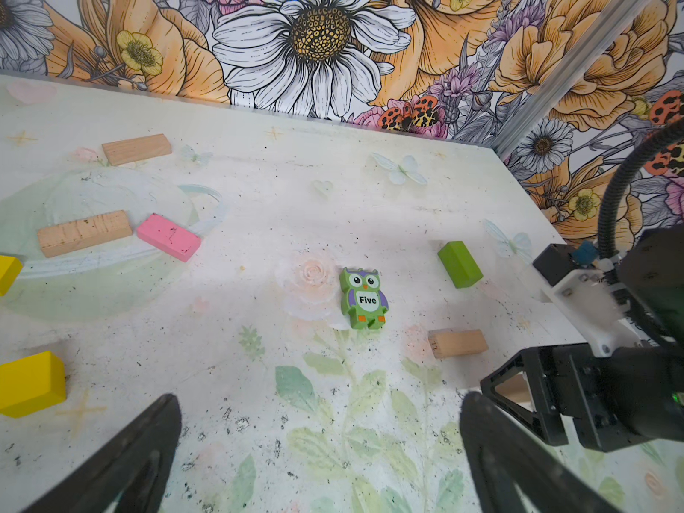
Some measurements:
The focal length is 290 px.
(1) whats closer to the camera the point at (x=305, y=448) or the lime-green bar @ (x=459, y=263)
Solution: The point at (x=305, y=448)
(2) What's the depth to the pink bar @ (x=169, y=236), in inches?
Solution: 12.0in
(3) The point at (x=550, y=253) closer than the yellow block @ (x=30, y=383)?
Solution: No
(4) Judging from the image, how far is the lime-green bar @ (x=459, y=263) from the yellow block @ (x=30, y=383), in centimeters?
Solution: 46.7cm
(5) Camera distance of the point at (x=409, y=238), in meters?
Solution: 0.468m
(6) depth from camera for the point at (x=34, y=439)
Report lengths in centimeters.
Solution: 20.0cm
